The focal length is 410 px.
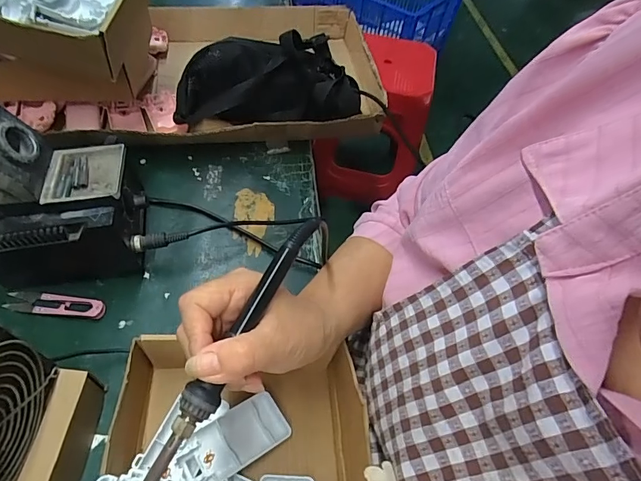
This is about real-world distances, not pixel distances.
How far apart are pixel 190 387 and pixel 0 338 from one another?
133 millimetres

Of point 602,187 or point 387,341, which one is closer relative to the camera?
point 602,187

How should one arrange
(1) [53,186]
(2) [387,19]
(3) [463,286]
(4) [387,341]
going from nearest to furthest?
1. (3) [463,286]
2. (4) [387,341]
3. (1) [53,186]
4. (2) [387,19]

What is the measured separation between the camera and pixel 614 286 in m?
0.20

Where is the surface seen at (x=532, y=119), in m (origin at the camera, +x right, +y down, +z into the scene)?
(0.119, -0.068, 0.244)

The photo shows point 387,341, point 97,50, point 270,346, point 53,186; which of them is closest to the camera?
point 270,346

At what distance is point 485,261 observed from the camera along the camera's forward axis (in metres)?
0.26

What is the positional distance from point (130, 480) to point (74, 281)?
0.856 ft

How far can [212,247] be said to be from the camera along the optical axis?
1.524 feet

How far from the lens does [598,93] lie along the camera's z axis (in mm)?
229

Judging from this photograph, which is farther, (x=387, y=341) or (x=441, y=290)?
(x=387, y=341)

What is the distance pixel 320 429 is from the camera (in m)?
0.37

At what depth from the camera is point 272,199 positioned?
20.46 inches

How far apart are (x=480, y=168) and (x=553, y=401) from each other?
0.14m

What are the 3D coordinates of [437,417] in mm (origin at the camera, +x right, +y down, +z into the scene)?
(70, 107, 255)

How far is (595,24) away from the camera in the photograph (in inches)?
9.68

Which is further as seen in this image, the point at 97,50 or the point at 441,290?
the point at 97,50

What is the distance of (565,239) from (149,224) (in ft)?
1.39

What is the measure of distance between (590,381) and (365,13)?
1.72 metres

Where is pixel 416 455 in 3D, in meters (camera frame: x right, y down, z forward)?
(0.059, 0.133, 0.259)

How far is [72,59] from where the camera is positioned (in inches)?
17.08

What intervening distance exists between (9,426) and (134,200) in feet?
0.77

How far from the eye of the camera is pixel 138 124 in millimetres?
558
